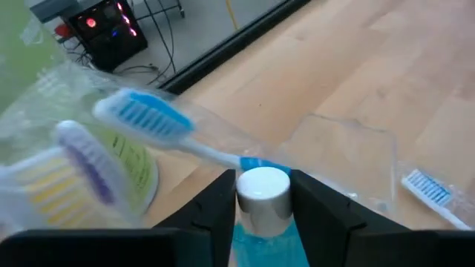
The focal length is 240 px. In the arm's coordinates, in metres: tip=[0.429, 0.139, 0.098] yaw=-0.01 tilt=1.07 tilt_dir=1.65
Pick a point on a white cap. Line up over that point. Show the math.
White cap: pixel (261, 185)
Where the gripper would land: (261, 177)
Error right in the picture ≈ 0.000 m
Error up in the picture ≈ -0.008 m
Picture right, in the arm's axes = (cos(yaw), sin(yaw)) = (cos(-0.01), sin(-0.01)) = (1.000, -0.010)
Picture up, in the arm's axes = (-sin(yaw), cos(yaw)) = (0.010, 1.000)
Move = error right × picture right + error up × picture up = 0.000 × (1.000, -0.010) + (-0.008) × (0.010, 1.000) = (0.000, -0.008) m
Goal = tip + move = (0.429, 0.139) + (0.000, -0.008) = (0.429, 0.131) m
Distance to move = √(0.000² + (-0.008)²) = 0.008 m
Lined up already (within 0.02 m)? 0.008 < 0.02, so yes
